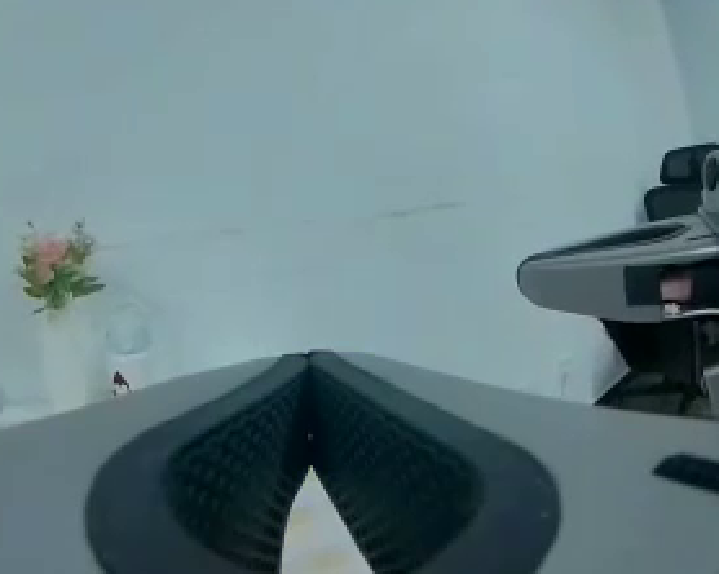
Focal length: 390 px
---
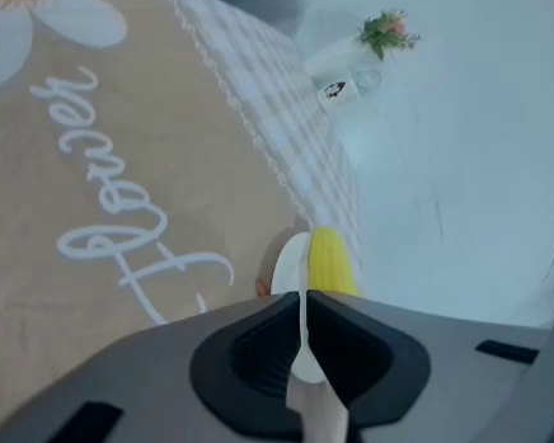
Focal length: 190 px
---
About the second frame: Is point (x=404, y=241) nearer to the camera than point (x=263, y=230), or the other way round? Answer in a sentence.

Of point (x=263, y=230) and point (x=404, y=241), the camera is closer to point (x=263, y=230).

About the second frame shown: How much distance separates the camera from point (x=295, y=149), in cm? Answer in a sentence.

Seen from the camera, point (x=295, y=149) lies at a depth of 29 cm.

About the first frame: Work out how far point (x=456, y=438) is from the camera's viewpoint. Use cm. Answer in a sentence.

Along the camera's viewing axis, point (x=456, y=438) is 8 cm out.

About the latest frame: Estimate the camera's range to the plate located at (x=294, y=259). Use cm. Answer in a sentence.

The range from the camera to the plate located at (x=294, y=259) is 20 cm.

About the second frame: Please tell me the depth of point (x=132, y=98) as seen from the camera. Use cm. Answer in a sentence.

Looking through the camera, point (x=132, y=98) is about 10 cm away.

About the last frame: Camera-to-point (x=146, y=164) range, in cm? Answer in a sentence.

Point (x=146, y=164) has a depth from the camera of 10 cm.

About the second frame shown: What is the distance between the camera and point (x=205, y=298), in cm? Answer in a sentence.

The picture puts point (x=205, y=298) at a depth of 12 cm.

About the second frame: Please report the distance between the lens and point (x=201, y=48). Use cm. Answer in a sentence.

The camera is separated from point (x=201, y=48) by 16 cm.

